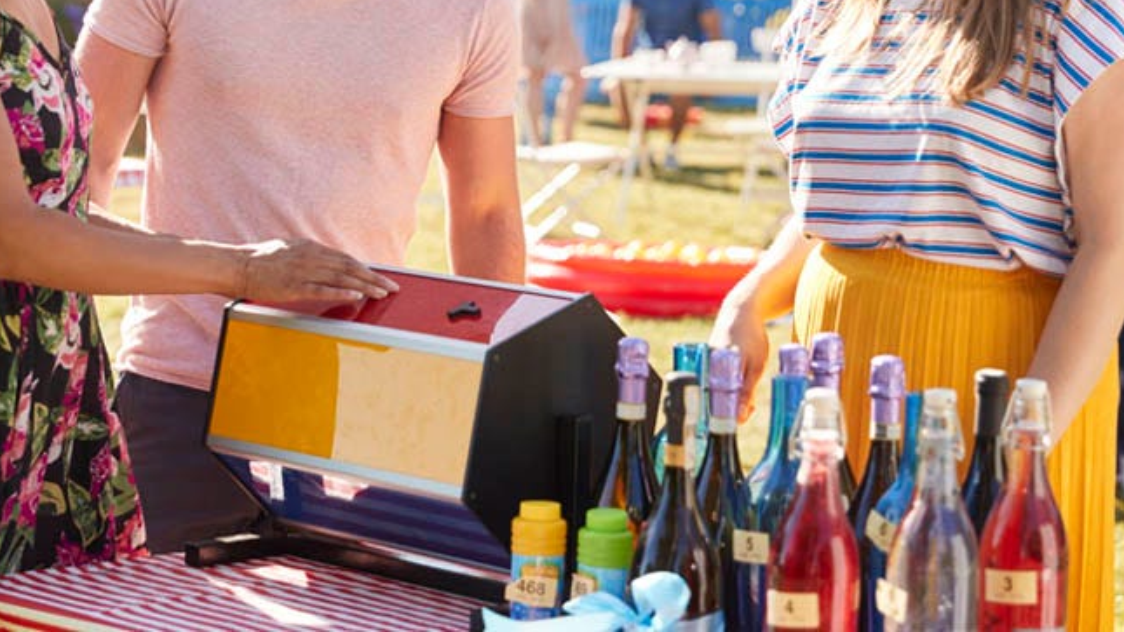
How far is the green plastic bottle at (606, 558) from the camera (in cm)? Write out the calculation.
Edges: (610, 507), (599, 592)
True size ≈ 8.3 cm
Size in the image = √((610 - 599)² + (592 - 507)²) = 86 px
Focal length ≈ 3650 px
Distance = focal length · true size / size in the image = 3650 · 8.3 / 86 = 352.3 cm
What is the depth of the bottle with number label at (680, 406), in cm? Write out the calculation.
Edges: (681, 342), (660, 463)
True size ≈ 12.2 cm
Size in the image = √((681 - 660)² + (463 - 342)²) = 123 px
Distance = focal length · true size / size in the image = 3650 · 12.2 / 123 = 362.0 cm
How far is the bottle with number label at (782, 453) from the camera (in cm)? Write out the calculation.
Edges: (796, 344), (765, 533)
True size ≈ 18.7 cm
Size in the image = √((796 - 765)² + (533 - 344)²) = 192 px
Distance = focal length · true size / size in the image = 3650 · 18.7 / 192 = 355.5 cm
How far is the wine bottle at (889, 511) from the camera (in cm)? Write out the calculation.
Edges: (920, 393), (869, 619)
True size ≈ 22.1 cm
Size in the image = √((920 - 869)² + (619 - 393)²) = 232 px
Distance = focal length · true size / size in the image = 3650 · 22.1 / 232 = 347.7 cm
